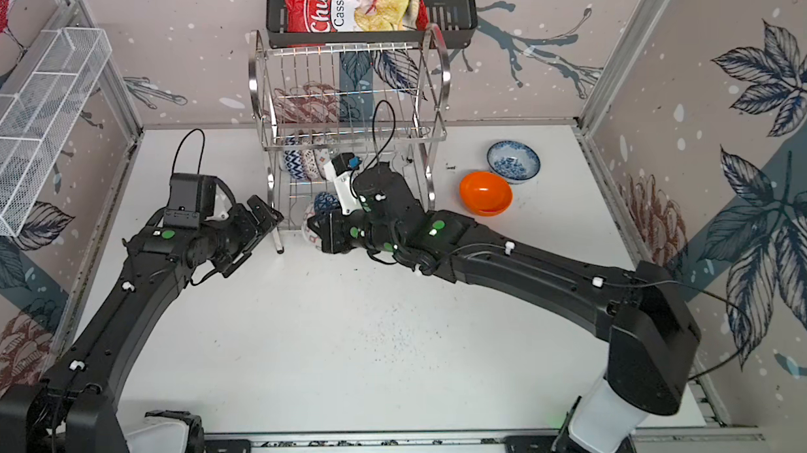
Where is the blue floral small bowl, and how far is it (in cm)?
(515, 160), 114.5 cm
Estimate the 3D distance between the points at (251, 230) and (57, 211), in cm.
49.5
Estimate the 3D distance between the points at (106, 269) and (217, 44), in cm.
55.5
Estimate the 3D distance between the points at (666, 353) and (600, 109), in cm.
92.4
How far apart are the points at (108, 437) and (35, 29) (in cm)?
81.2
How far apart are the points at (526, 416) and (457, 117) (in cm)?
74.4
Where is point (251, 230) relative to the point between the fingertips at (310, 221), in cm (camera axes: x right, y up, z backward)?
-8.7, -0.6, 6.1
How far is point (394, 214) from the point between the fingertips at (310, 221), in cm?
22.1
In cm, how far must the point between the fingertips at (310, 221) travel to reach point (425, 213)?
22.8
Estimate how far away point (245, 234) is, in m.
0.743
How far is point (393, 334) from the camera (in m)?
0.886
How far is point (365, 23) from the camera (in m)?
0.914
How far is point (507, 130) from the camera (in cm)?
126.2
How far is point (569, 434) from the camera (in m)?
0.639
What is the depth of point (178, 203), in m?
0.648
